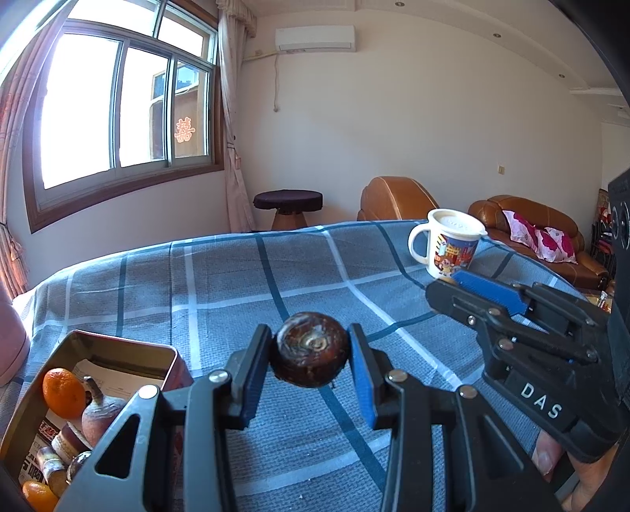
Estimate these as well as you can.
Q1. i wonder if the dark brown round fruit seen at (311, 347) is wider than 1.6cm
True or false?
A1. true

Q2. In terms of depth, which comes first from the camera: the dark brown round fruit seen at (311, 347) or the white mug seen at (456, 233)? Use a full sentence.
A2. The nearer to the camera, of the dark brown round fruit seen at (311, 347) and the white mug seen at (456, 233), is the dark brown round fruit.

